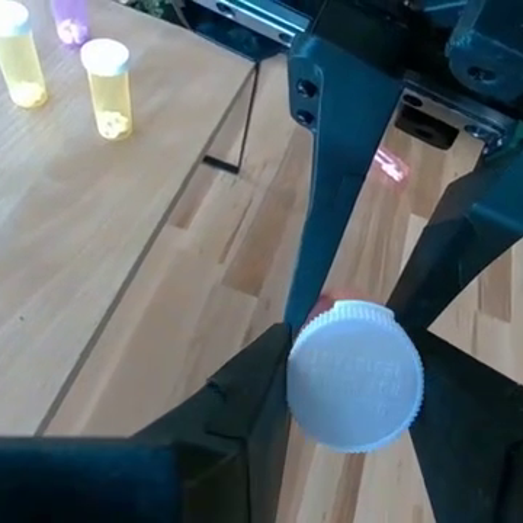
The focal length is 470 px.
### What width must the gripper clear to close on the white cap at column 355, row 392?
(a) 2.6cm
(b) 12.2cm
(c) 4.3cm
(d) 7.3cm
(a) 2.6cm

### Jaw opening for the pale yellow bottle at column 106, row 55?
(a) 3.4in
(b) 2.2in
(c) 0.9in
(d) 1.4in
(c) 0.9in

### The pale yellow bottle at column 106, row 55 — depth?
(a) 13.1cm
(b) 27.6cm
(b) 27.6cm

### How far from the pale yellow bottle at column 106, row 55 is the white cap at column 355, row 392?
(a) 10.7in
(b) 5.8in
(a) 10.7in

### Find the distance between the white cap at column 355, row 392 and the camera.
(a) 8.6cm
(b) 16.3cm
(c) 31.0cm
(a) 8.6cm

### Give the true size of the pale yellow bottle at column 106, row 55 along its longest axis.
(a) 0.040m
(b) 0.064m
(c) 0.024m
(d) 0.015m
(b) 0.064m

